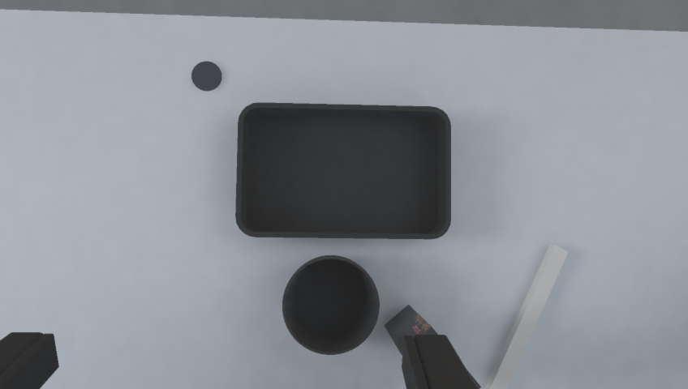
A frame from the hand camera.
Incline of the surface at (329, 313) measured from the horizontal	0 deg
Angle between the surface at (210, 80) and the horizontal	0 deg
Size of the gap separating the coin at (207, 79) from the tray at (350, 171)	3 centimeters
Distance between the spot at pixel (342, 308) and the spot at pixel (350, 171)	10 centimeters
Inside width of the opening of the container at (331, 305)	6 centimeters
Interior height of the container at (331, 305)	4 centimeters
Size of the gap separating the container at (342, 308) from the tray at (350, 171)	1 centimeter
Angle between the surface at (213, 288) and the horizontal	0 deg
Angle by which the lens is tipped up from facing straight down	4 deg
